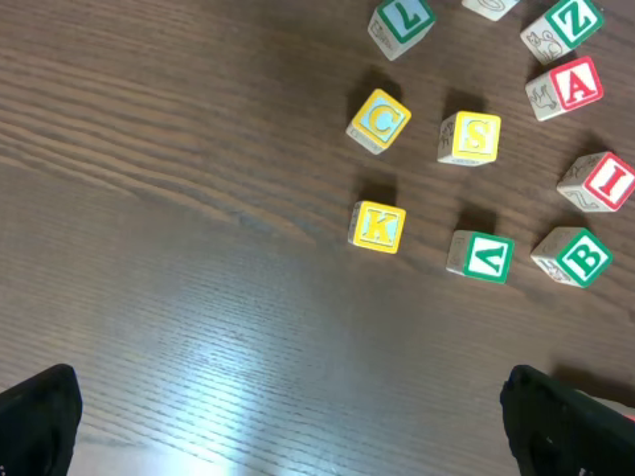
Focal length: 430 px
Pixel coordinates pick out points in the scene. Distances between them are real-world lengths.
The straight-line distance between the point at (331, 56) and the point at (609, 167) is 0.203 m.
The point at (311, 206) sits 0.315 m from the camera.
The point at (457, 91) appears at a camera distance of 0.319 m.
